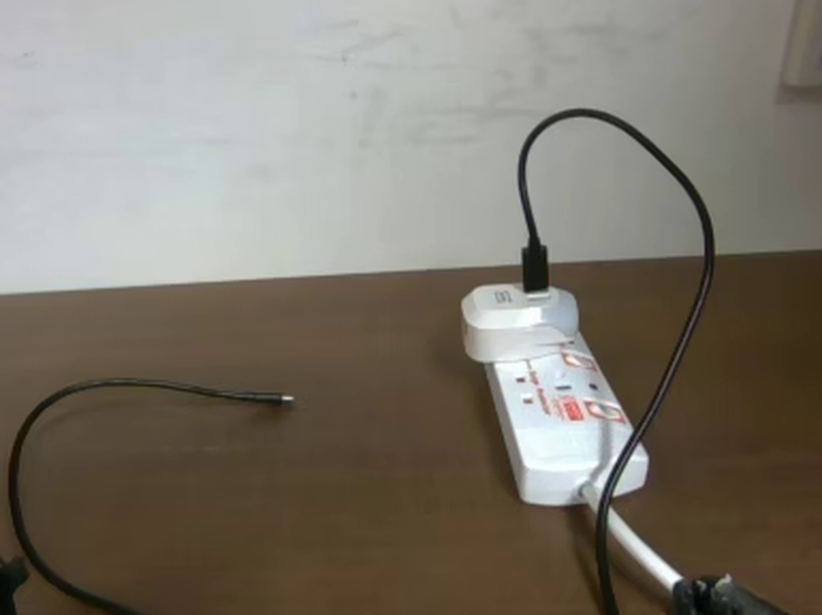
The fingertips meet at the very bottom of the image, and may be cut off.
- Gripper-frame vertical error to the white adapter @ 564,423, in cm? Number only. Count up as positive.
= -11.5
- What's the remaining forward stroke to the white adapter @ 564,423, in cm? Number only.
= 24.6
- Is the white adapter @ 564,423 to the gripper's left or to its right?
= right
